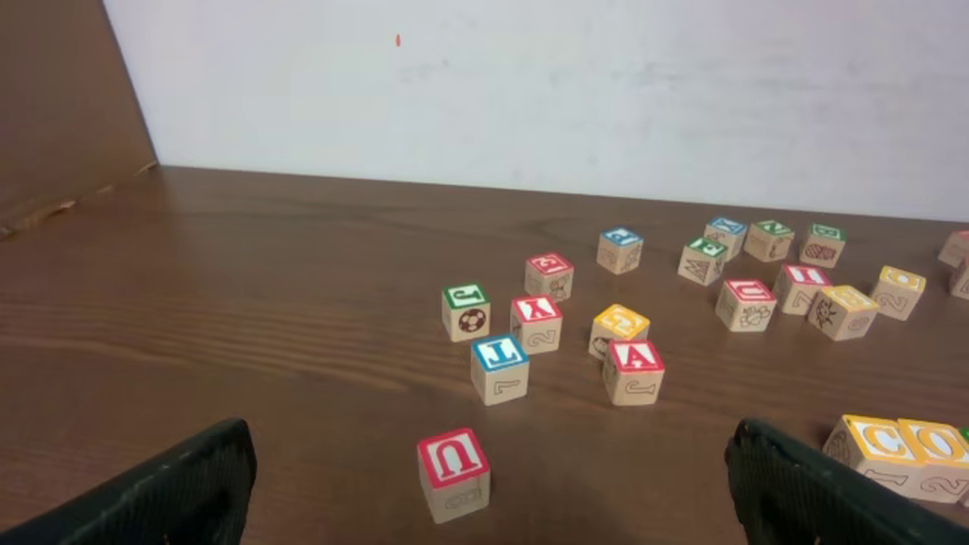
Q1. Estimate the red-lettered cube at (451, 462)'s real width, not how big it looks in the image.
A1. approximately 33 millimetres

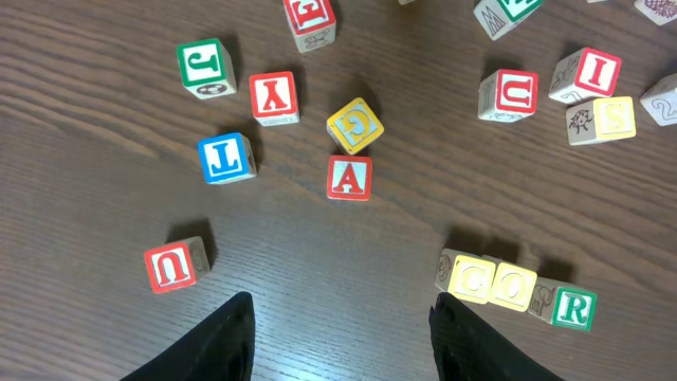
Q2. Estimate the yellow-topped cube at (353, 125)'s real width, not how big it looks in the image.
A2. approximately 32 millimetres

